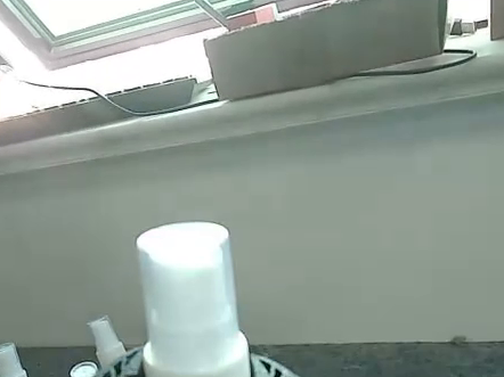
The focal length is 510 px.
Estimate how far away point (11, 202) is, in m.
0.586
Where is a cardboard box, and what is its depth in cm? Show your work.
Location: (362, 32)
Edge pixels: (212, 72), (445, 11)
Size in pixels = √((445 - 212)² + (72 - 11)²) = 241 px
True size ≈ 17.7 cm
Distance from the camera = focal length · true size / size in pixels = 510 · 17.7 / 241 = 37.5 cm
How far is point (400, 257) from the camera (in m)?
0.476
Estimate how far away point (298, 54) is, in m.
0.389
